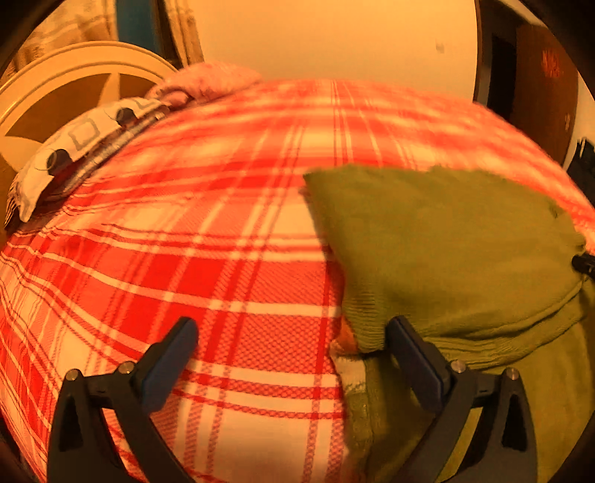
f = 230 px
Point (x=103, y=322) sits 122 mm from the camera.
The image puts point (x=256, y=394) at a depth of 95 mm.
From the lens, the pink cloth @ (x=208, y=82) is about 639 mm away.
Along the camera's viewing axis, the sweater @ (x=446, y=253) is 123 mm out.
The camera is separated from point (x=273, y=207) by 189 mm.
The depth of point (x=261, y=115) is 400 mm.
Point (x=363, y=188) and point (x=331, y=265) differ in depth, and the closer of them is point (x=331, y=265).
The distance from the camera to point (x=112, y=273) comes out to 153 mm.
